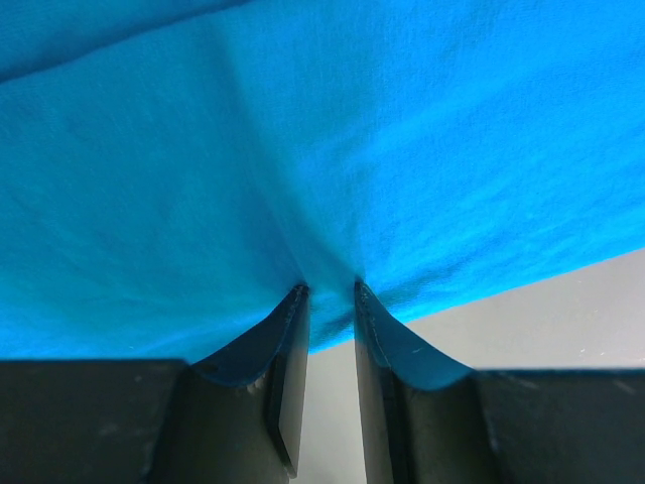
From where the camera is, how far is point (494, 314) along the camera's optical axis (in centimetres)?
18.8

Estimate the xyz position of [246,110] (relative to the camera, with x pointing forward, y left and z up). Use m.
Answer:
(0.096, 0.020, 0.032)

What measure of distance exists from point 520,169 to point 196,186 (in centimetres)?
9.8

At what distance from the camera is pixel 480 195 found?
0.127 m

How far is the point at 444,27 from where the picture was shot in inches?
3.52

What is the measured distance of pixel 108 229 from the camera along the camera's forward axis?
11.0 centimetres

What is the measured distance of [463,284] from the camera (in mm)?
156

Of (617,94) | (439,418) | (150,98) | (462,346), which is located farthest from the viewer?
(462,346)

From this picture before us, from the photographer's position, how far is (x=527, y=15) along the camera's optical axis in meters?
0.091

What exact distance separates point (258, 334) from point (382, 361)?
0.108 feet

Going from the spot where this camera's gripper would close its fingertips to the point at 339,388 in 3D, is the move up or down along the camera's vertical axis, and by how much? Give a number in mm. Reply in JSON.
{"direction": "down", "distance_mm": 58}

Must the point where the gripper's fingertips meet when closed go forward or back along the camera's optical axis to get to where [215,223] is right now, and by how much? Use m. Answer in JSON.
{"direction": "back", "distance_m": 0.032}

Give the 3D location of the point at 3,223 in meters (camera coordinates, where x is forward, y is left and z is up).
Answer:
(0.102, 0.085, 0.005)

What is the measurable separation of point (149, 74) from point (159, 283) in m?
0.068

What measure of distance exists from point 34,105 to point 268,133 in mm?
51

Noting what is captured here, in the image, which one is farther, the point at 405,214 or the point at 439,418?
the point at 405,214

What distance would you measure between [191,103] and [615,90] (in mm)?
115

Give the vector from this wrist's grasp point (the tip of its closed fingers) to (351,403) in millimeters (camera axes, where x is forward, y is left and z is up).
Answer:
(75, -13, -73)

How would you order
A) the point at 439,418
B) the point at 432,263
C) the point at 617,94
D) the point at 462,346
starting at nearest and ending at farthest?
the point at 439,418 → the point at 617,94 → the point at 432,263 → the point at 462,346

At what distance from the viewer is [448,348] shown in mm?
202

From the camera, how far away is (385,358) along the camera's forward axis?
0.080 m

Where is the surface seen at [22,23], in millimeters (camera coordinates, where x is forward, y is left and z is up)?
(77, 60, 43)

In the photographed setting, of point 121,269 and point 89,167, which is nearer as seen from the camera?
point 89,167

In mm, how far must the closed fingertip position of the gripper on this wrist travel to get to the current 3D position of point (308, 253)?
24

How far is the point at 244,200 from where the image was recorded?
4.49 inches

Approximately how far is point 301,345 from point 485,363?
0.511 ft

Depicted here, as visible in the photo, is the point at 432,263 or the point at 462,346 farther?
the point at 462,346
